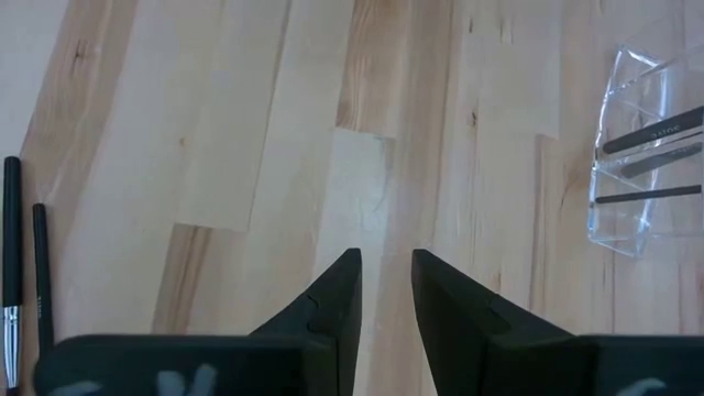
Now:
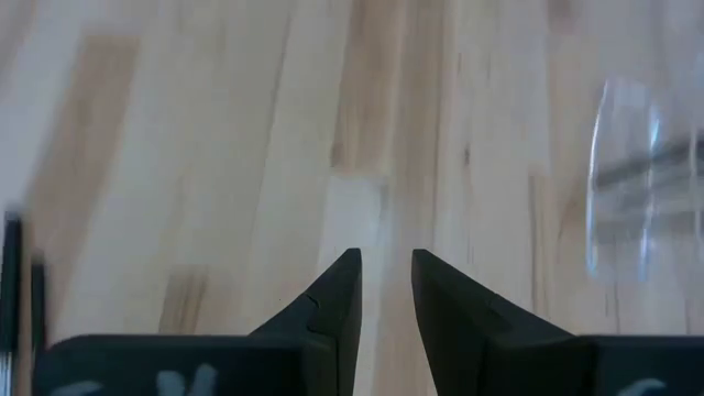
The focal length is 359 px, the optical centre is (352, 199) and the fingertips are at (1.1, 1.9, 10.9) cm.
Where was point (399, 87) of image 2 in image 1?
[409, 44]
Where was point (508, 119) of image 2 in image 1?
[519, 81]
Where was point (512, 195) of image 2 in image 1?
[518, 159]
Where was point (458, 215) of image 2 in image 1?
[462, 180]
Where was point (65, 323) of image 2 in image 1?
[68, 272]
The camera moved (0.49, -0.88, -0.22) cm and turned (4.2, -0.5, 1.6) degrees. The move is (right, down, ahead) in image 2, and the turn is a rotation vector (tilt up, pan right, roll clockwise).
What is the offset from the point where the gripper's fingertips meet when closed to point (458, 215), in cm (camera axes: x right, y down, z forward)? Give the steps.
Match in image 1: (462, 180)
Lens distortion: small
Without the rotation = (462, 180) rotated by (-4.2, 0.5, -1.6) degrees = (465, 203)
Disparity in y = 203 - 215 = -12 px
Pixels from centre = 203 - 199 = 4 px
Depth = (focal length * move down - pixels from centre * move ahead) / disparity = (359 * (-0.88) - 4 * (-0.22)) / (-12) = (-315.92 - (-0.88)) / (-12) = -315.04 / (-12) = 26.3 cm
Right of the camera = (x - centre x) * depth / focal length = (458 - 352) * 26.3 / 359 = 7.8 cm
Down from the camera = (y - centre y) * depth / focal length = (215 - 199) * 26.3 / 359 = 1.2 cm
From the fingertips = (right, down, depth) - fingertips = (7.8, 1.2, 26.3) - (1.1, 1.9, 10.9) = (6.7, -0.7, 15.4) cm
Between the fingers? no
